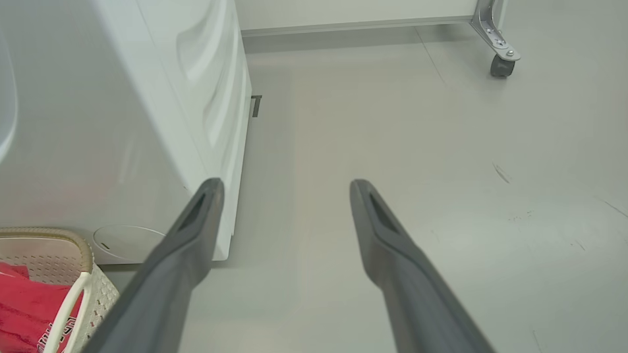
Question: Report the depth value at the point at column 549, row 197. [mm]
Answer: About 558 mm from the camera.

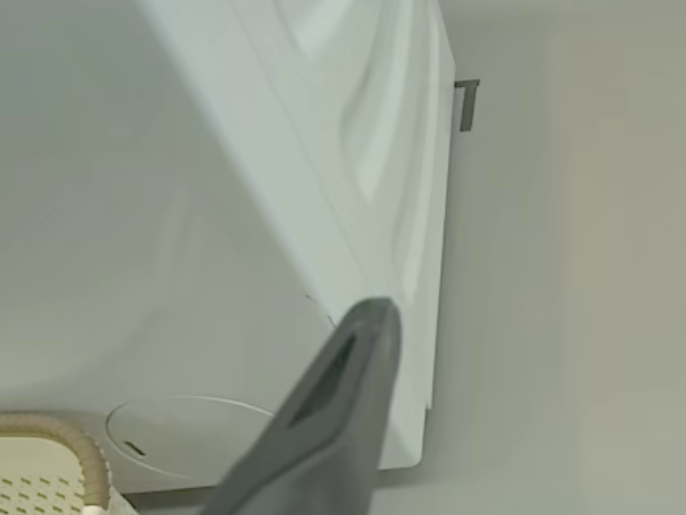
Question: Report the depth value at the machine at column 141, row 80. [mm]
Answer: About 283 mm from the camera.

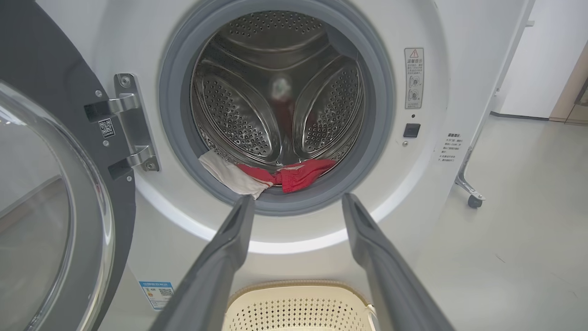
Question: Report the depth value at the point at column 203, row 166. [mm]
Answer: About 347 mm from the camera.

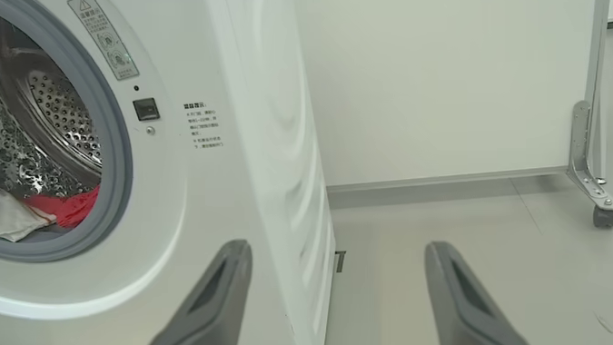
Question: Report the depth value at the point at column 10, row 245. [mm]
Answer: About 537 mm from the camera.

